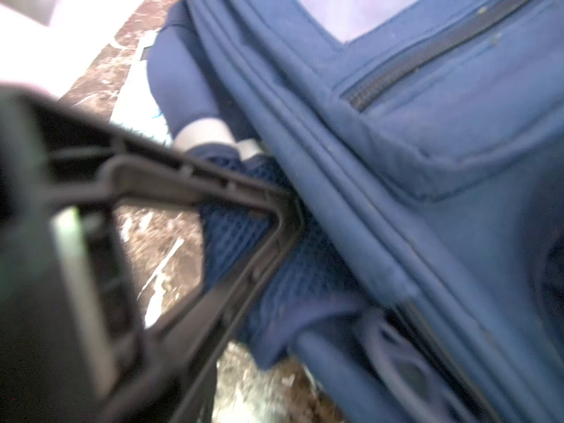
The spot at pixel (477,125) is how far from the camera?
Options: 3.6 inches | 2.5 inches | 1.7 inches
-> 2.5 inches
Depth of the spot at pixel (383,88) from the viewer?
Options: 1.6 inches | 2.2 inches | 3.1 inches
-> 3.1 inches
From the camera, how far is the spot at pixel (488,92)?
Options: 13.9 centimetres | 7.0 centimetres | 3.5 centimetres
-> 7.0 centimetres
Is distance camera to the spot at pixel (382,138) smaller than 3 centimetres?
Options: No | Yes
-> No
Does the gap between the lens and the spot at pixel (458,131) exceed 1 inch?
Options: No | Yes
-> Yes
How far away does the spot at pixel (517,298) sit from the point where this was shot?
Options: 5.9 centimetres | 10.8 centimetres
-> 5.9 centimetres
